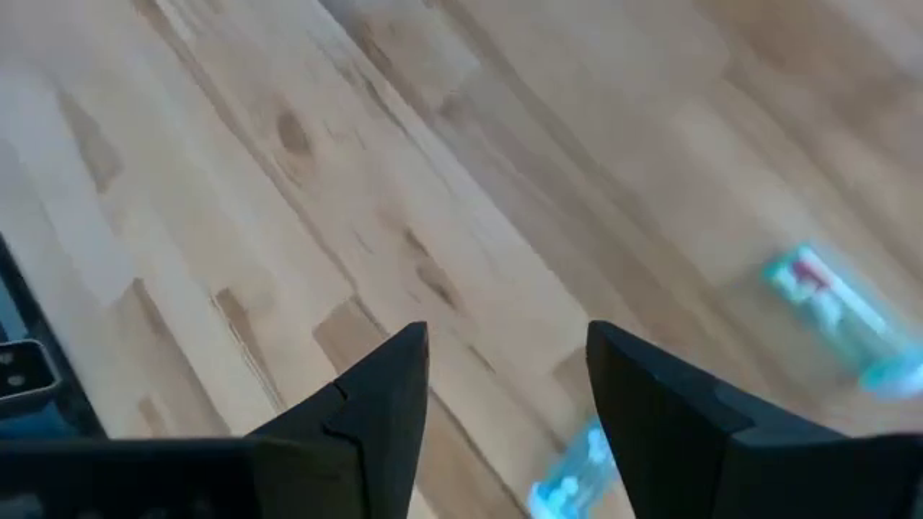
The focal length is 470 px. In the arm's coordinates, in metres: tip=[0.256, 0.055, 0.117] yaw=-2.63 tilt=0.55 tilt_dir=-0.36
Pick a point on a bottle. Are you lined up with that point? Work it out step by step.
Bottle: pixel (579, 482)
Going straight down, the gripper lands at: (589, 310)
Gap right in the picture ≈ -0.005 m
Gap up in the picture ≈ -0.082 m
Picture right, in the arm's axes = (cos(yaw), sin(yaw)) = (cos(-2.63), sin(-2.63)) = (-0.872, -0.490)
Picture up, in the arm's axes = (-sin(yaw), cos(yaw)) = (0.490, -0.872)
Move = gap right · picture right + gap up · picture up = -0.005 · (-0.872, -0.490) + (-0.082) · (0.490, -0.872) = (-0.036, 0.074) m
Target = tip + move = (0.256, 0.055) + (-0.036, 0.074) = (0.220, 0.129) m
Length of the move = √((-0.036)² + 0.074²) = 0.082 m
Lined up (within 0.02 m)? 0.082 ≥ 0.02, so no
